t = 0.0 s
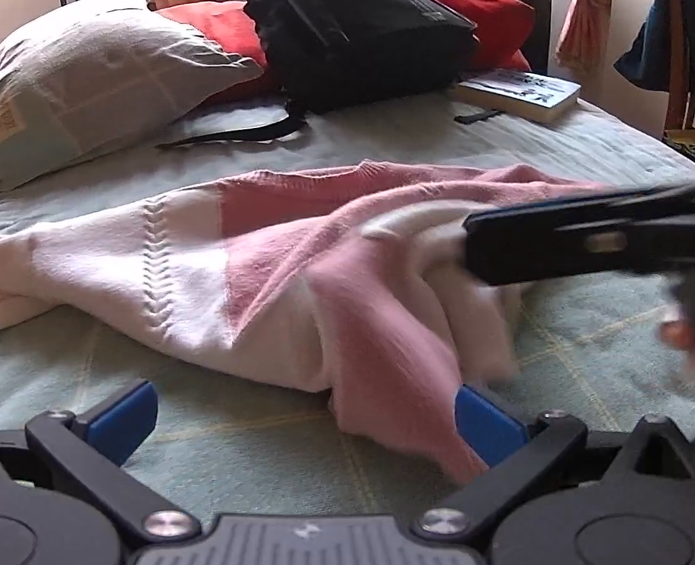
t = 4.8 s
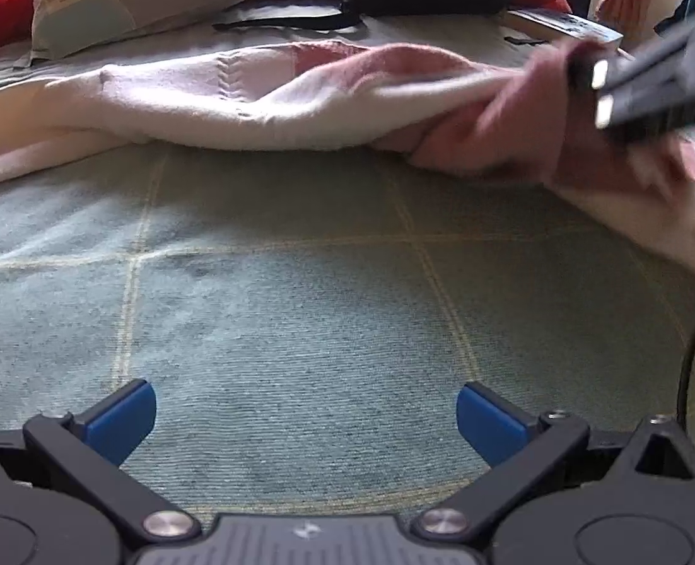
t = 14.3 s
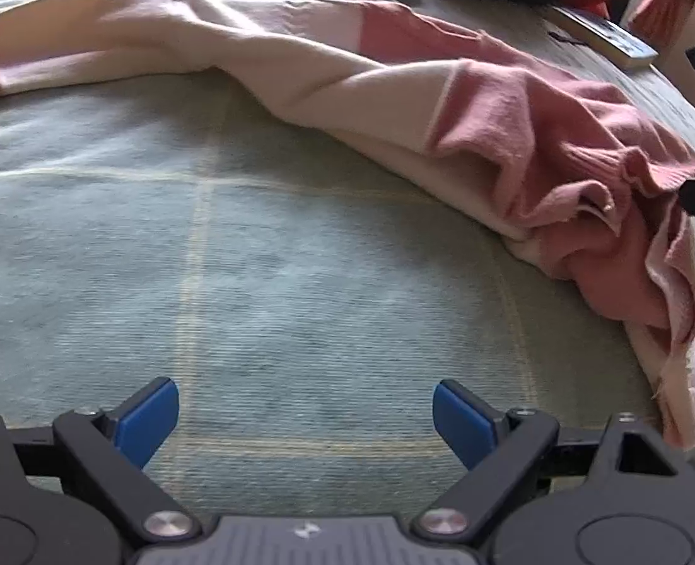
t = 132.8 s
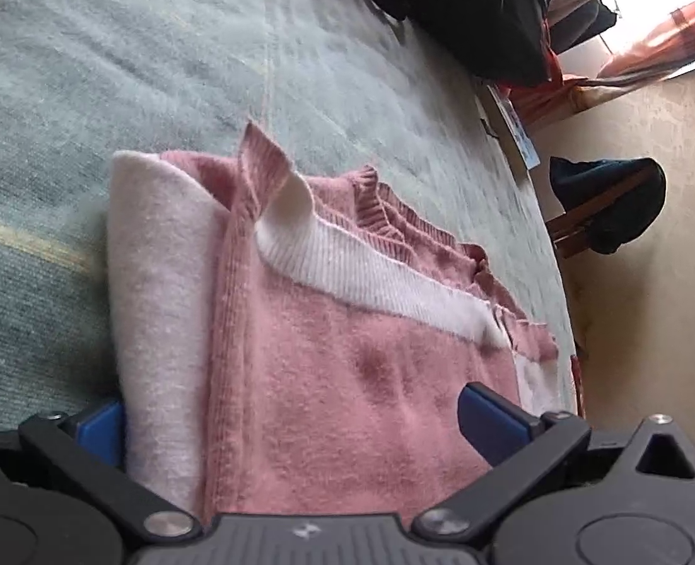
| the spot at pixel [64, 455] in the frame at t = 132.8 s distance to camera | 7.1 cm |
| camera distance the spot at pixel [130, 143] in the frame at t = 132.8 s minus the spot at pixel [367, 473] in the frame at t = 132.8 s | -2.8 cm |
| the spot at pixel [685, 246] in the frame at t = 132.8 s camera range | 156.0 cm |
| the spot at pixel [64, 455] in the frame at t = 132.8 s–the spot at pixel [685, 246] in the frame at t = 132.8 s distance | 208.5 cm |
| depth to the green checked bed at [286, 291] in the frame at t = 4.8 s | 23.4 cm |
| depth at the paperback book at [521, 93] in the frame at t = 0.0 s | 76.8 cm |
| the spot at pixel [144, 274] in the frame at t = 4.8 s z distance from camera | 23.2 cm |
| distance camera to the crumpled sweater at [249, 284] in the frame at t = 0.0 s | 29.4 cm |
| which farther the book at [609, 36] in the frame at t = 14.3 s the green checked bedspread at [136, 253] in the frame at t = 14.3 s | The book |
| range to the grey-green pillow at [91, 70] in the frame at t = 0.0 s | 57.5 cm |
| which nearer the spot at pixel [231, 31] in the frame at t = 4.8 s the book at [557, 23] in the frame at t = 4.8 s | The spot at pixel [231, 31] in the frame at t = 4.8 s |
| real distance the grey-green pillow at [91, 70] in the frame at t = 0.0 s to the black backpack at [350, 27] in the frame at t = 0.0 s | 39.0 cm |
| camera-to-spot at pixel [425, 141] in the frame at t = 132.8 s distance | 43.8 cm |
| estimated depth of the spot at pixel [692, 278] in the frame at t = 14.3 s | 20.3 cm |
